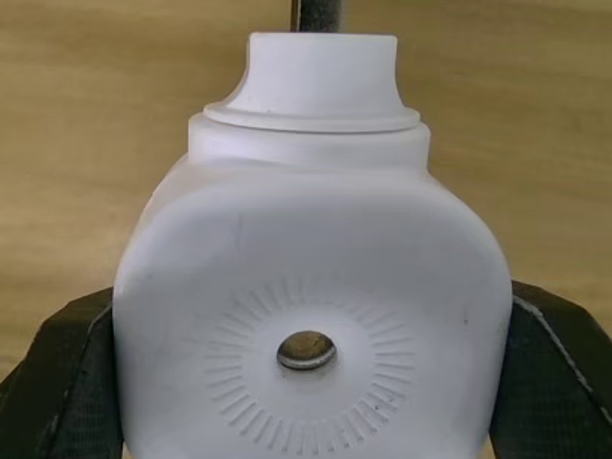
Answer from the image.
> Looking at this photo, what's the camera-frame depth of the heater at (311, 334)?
8.7 cm
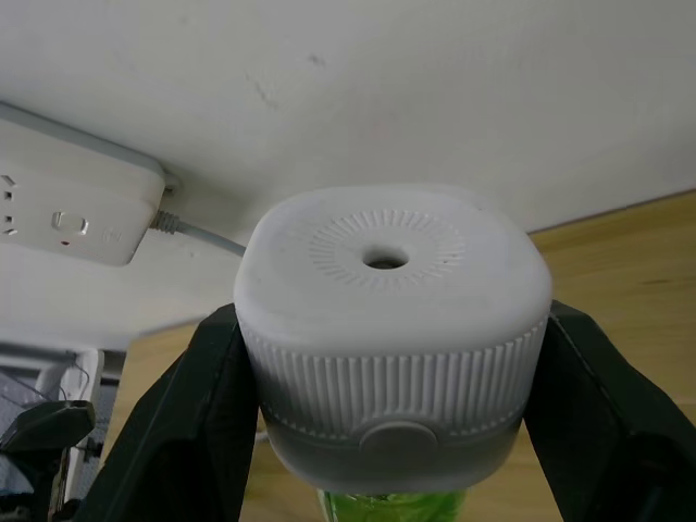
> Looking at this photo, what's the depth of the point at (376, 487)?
7.8 cm
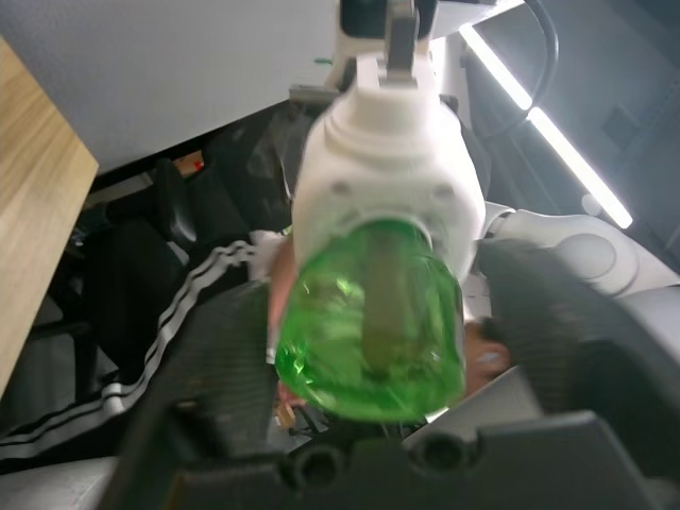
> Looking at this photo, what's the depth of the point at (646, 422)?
6.3 cm
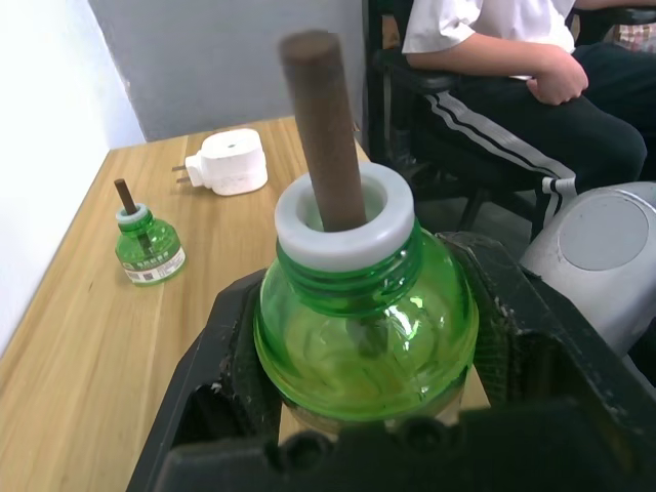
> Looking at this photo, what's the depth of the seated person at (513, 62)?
72.0 cm
